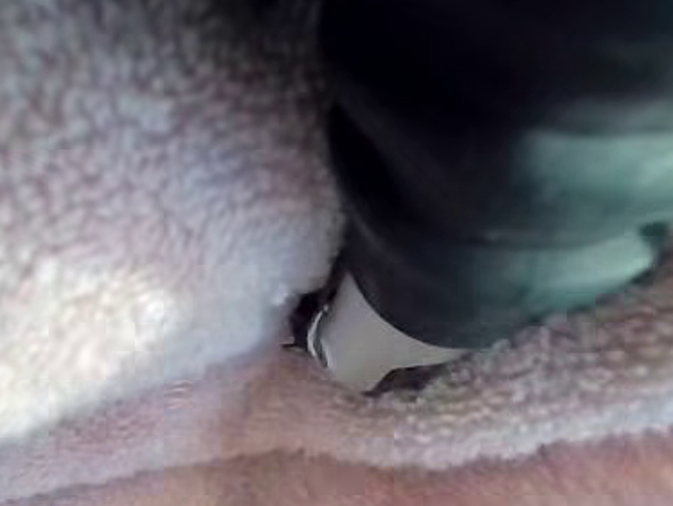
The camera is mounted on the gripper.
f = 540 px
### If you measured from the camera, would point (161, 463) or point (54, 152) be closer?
point (54, 152)

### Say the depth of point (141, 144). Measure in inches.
2.8 inches

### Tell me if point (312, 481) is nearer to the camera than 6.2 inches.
yes

